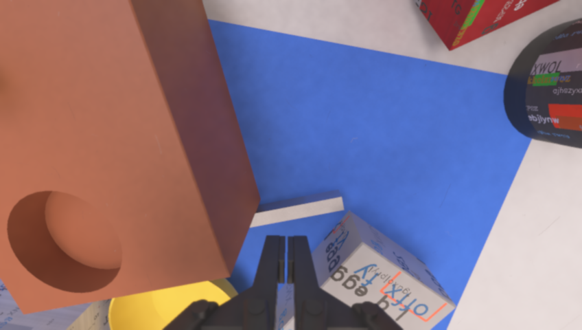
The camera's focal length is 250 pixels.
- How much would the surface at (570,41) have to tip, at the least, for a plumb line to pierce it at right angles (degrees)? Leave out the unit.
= 90
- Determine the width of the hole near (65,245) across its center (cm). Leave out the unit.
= 4.4
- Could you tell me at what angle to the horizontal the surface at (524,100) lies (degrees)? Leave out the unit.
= 88
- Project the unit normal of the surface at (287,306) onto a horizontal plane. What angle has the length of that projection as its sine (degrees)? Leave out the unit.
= 90
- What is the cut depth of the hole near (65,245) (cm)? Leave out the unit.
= 1.4
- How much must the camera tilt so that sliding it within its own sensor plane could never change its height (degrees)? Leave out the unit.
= 16
